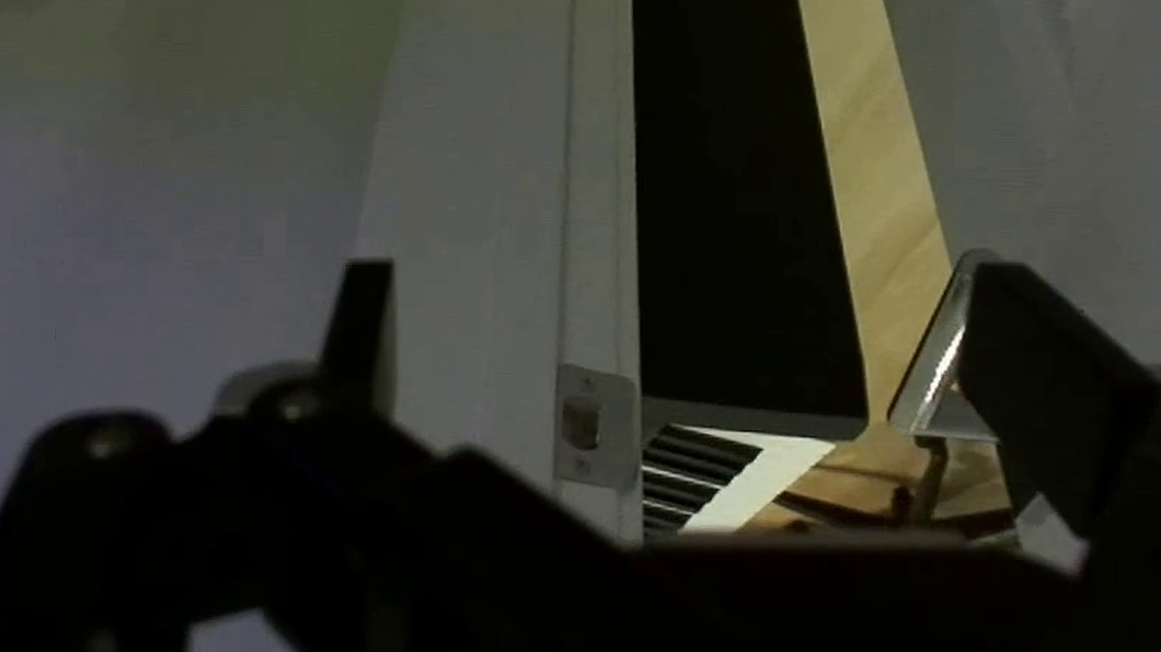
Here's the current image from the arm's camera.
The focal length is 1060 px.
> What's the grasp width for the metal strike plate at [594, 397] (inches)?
1.5
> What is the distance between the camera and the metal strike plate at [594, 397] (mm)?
482
